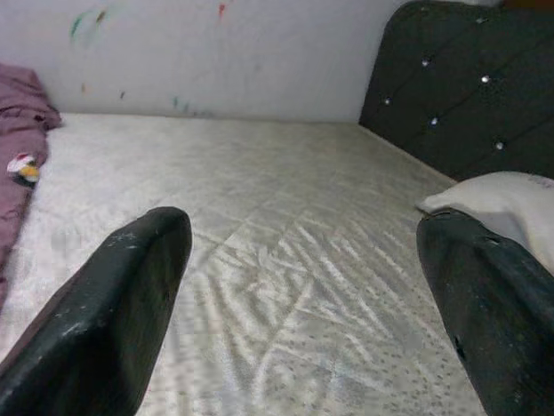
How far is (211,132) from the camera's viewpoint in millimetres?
1268

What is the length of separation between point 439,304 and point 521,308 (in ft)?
0.103

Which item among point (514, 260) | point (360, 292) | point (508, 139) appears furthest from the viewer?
point (508, 139)

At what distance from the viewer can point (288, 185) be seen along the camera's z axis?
3.304ft

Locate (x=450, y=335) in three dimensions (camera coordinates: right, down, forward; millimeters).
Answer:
(43, 31, 88)

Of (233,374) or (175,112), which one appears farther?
(175,112)

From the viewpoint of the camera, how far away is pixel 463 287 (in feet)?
0.262

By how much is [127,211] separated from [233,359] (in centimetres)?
42.0

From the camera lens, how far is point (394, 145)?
1.500 metres

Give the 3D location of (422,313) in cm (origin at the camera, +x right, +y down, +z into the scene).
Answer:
(26.4, 19.1, 64.9)

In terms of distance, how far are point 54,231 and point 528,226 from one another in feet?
3.251

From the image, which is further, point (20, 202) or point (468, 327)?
point (20, 202)

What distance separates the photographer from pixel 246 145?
1.218 m

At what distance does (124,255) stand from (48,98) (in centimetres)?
135.7

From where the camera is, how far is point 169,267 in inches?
3.49

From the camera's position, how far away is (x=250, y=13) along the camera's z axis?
1.286m

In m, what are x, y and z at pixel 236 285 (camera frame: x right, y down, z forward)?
(-0.070, 0.136, 0.630)

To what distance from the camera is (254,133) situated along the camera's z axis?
1.340m

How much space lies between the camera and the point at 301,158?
1199mm

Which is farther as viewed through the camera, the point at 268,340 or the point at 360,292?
the point at 360,292

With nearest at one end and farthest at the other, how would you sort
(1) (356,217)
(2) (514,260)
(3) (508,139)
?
(2) (514,260) → (1) (356,217) → (3) (508,139)

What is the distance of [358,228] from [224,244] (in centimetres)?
33.6

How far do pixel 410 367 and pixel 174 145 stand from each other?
2.897 ft
